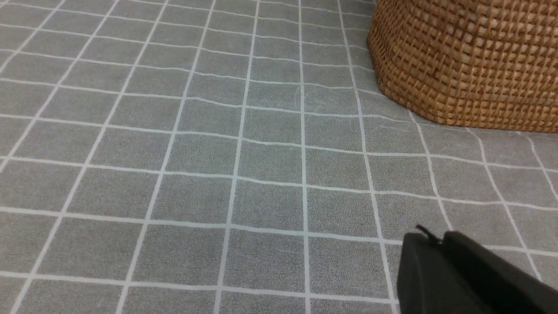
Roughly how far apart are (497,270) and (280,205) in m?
0.17

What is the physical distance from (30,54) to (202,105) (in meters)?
0.16

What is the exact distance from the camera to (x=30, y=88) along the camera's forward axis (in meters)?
0.30

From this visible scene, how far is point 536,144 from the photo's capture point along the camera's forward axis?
34.2cm

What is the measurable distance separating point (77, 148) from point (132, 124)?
1.64 inches

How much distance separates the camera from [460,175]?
0.30m

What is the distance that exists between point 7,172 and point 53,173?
0.088 feet

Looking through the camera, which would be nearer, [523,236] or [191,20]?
[523,236]

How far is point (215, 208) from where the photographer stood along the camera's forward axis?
247 mm

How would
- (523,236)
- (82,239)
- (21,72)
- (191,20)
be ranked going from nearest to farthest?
(82,239) < (523,236) < (21,72) < (191,20)

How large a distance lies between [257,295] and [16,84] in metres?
0.25

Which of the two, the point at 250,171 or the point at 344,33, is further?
the point at 344,33

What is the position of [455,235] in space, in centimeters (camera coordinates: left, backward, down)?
(-4.8, -11.0, 2.0)

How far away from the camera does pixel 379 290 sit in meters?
0.22

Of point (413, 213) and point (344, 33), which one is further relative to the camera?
point (344, 33)

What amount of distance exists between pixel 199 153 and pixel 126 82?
0.339 ft

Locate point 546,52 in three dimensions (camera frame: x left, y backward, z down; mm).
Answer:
(-197, -293, -81)

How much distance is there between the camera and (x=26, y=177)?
0.24m

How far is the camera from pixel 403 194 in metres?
0.28

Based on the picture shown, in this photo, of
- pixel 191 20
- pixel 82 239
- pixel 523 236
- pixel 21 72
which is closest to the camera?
pixel 82 239

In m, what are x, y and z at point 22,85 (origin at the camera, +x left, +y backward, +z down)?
(0.201, -0.307, -0.059)

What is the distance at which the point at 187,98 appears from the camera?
32.2 centimetres

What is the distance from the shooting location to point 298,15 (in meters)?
0.46
